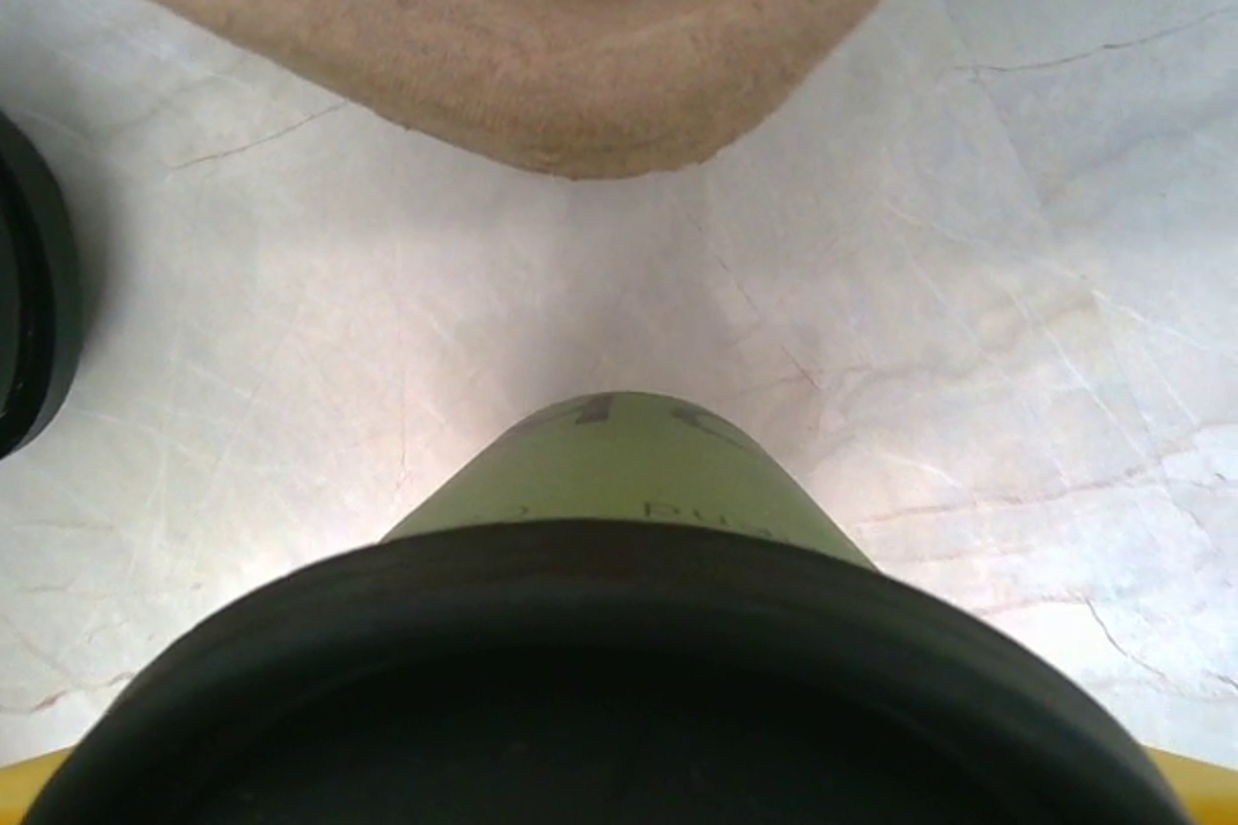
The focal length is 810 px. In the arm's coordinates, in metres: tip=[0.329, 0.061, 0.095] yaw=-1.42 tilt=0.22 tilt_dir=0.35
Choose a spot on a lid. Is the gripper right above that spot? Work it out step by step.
Lid: pixel (605, 781)
Where the gripper would land: (602, 519)
Offset right in the picture: about 0.004 m
Offset up in the picture: about 0.024 m (as if seen from straight overhead; perspective puts the point's pixel below the landing spot)
Picture right, in the arm's axes = (cos(yaw), sin(yaw)) = (cos(-1.42), sin(-1.42)) = (0.150, -0.989)
Picture up, in the arm's axes = (-sin(yaw), cos(yaw)) = (0.989, 0.150)
Move = offset right * picture right + offset up * picture up = 0.004 * (0.150, -0.989) + 0.024 * (0.989, 0.150) = (0.024, 0.000) m
Target = tip + move = (0.329, 0.061) + (0.024, 0.000) = (0.353, 0.061) m
Length of the move = sqrt(0.024^2 + 0.000^2) = 0.024 m
Lined up (within 0.02 m)? 0.024 >= 0.02, so no
